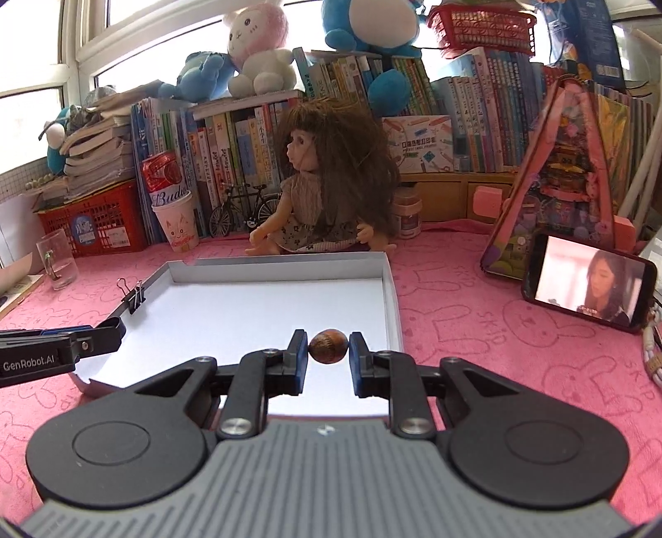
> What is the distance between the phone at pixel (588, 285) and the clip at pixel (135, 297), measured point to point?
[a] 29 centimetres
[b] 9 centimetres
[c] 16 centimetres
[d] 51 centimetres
[d]
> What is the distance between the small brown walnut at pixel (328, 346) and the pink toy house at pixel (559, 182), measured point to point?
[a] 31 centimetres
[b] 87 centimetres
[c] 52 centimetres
[a]
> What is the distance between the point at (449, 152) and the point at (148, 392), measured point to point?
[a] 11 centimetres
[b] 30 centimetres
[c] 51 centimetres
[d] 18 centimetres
[c]
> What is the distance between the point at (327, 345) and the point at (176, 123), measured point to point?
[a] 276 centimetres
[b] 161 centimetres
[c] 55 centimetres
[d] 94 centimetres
[c]
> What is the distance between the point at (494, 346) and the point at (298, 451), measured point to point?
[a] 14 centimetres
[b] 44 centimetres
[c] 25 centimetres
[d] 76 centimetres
[c]
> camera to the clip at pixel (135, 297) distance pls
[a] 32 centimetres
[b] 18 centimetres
[a]
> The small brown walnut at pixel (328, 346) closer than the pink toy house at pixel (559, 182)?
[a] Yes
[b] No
[a]
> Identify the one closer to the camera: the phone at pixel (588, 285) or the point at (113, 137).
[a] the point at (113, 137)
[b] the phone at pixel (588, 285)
[b]
